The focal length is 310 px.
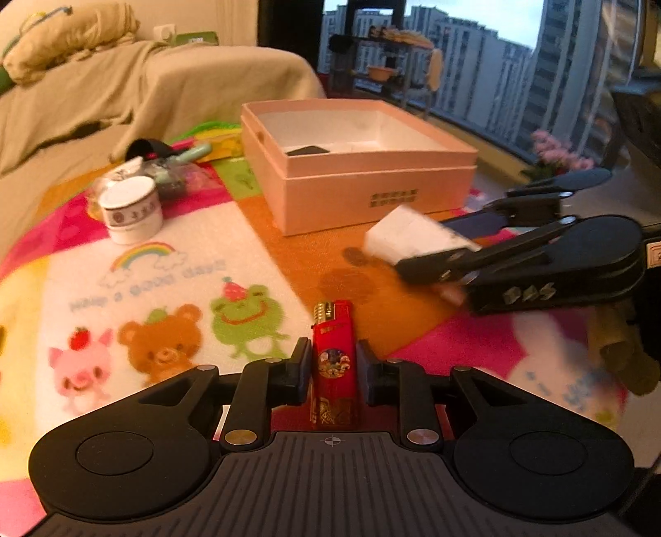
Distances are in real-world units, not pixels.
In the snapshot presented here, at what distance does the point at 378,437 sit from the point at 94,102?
43.10 inches

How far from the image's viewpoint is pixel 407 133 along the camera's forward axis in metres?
0.36

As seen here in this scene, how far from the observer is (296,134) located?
1.235 feet

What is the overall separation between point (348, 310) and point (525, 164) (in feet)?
7.08

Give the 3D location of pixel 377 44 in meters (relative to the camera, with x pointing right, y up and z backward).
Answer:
(0.387, 1.904, -2.046)

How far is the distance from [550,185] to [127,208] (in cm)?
30.5

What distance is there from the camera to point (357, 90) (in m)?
2.62

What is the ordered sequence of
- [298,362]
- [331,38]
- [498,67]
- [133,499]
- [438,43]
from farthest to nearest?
[331,38]
[438,43]
[498,67]
[298,362]
[133,499]

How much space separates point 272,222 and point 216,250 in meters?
0.06

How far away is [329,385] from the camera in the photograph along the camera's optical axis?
0.13m

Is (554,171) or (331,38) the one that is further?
(331,38)

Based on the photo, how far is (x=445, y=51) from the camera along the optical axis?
199.5 cm

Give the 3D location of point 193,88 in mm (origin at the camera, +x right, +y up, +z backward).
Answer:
(-207, 277, -369)

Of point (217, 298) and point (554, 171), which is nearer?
point (217, 298)

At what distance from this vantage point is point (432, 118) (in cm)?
217.5

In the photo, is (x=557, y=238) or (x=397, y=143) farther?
(x=397, y=143)

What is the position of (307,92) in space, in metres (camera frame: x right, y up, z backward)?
(-0.041, 0.306, -0.462)

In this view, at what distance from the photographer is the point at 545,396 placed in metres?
0.15

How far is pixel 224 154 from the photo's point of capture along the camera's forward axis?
35.1 cm

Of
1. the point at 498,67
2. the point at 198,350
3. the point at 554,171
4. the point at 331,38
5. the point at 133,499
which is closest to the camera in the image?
the point at 133,499

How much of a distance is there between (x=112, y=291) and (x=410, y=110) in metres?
2.55

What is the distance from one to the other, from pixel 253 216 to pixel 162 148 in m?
0.16

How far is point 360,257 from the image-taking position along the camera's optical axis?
0.24m
